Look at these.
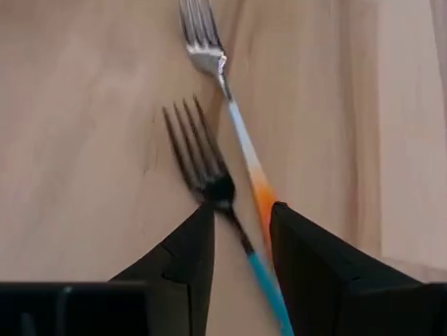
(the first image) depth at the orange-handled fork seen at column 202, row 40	190 millimeters
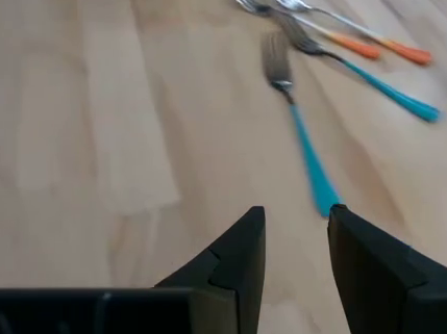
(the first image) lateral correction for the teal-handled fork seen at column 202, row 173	left
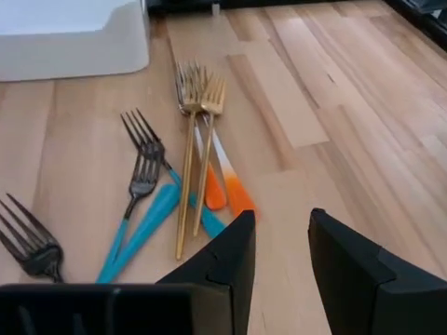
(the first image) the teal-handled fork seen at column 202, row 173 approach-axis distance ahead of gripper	53 millimeters
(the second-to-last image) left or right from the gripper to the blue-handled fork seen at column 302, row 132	right
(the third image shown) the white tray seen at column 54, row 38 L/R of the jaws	left
